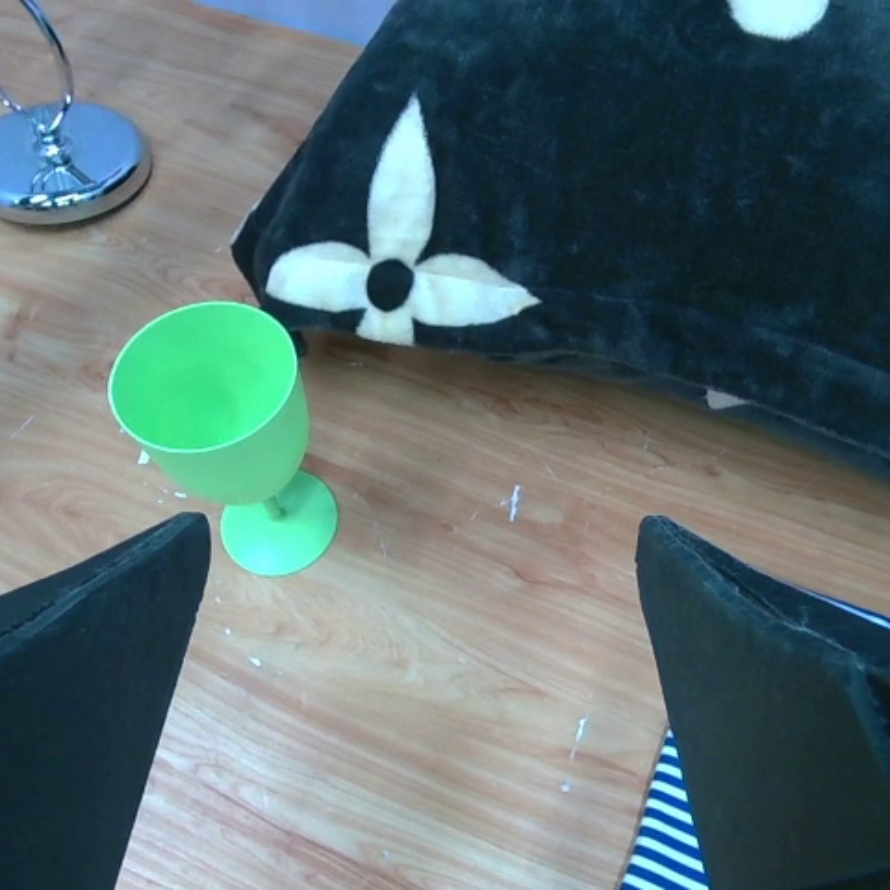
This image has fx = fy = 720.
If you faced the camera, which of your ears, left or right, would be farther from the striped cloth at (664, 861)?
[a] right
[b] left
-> a
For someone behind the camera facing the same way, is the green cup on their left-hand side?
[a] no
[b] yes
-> b
